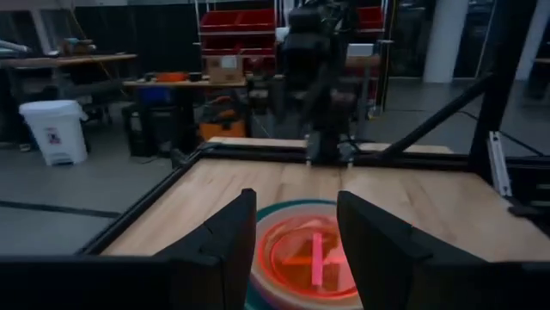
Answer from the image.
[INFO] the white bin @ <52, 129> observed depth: 9.8 ft
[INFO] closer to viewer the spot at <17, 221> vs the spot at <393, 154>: the spot at <393, 154>
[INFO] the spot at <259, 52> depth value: 11.6 ft
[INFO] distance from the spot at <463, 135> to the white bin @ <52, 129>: 15.5 ft
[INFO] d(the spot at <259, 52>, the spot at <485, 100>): 10.6 ft
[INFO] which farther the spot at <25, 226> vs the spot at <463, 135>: the spot at <463, 135>
